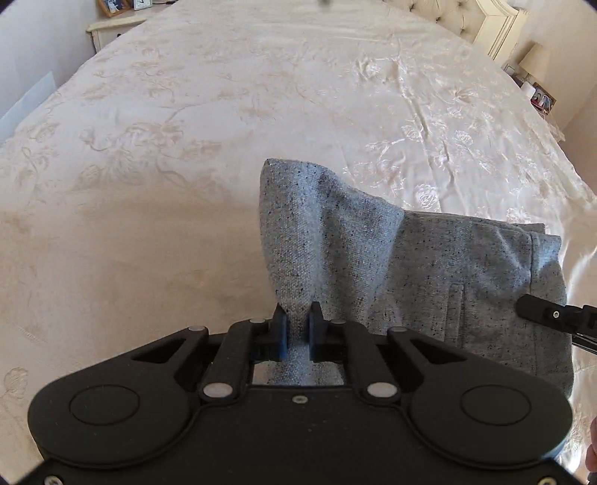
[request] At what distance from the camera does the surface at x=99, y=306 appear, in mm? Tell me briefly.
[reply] The estimated depth of the surface at x=99, y=306 from the camera is 222 mm.
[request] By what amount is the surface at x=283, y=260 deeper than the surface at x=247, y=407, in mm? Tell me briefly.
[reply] With the surface at x=247, y=407 set to zero depth, the surface at x=283, y=260 sits at 94 mm.
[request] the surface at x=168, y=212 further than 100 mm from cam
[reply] yes
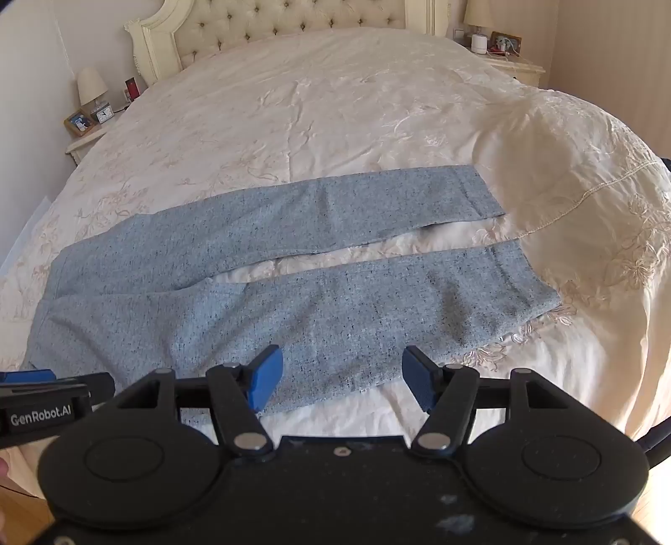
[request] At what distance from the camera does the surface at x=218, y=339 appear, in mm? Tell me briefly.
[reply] The estimated depth of the surface at x=218, y=339 from the camera is 369 mm.
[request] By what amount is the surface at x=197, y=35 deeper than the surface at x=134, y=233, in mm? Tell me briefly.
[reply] With the surface at x=134, y=233 set to zero depth, the surface at x=197, y=35 sits at 765 mm.
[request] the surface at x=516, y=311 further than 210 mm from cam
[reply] yes
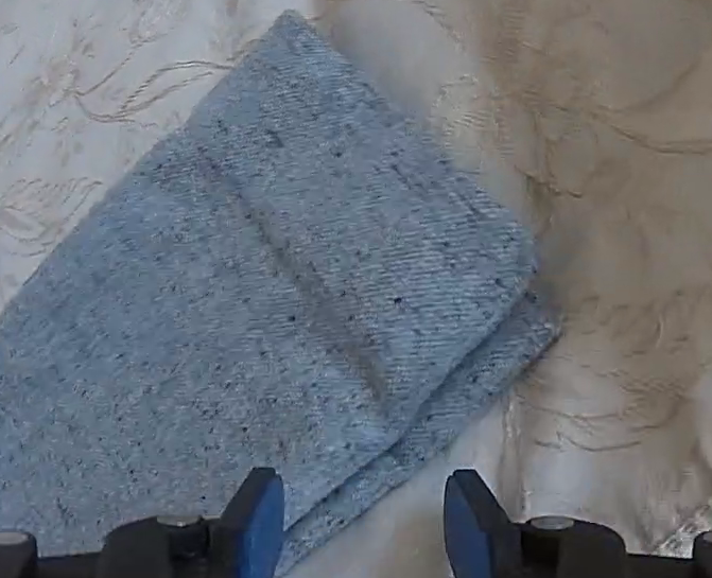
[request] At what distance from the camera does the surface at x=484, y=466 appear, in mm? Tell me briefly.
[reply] The estimated depth of the surface at x=484, y=466 from the camera is 175 mm.
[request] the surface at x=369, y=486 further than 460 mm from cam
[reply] no
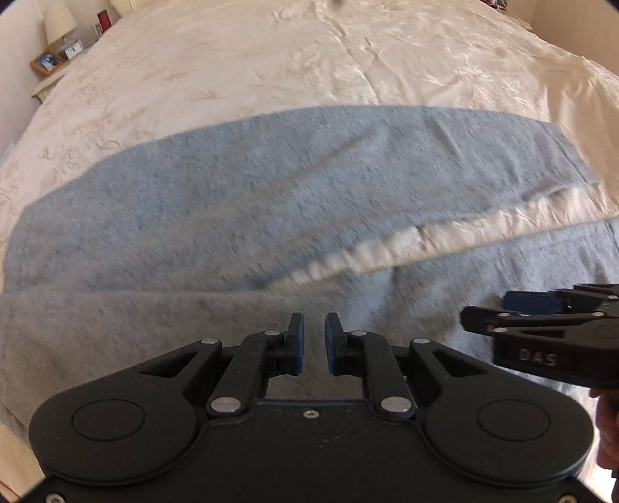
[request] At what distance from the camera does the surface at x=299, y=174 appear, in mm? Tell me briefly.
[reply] The estimated depth of the surface at x=299, y=174 from the camera is 286 mm.
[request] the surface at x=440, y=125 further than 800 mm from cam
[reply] no
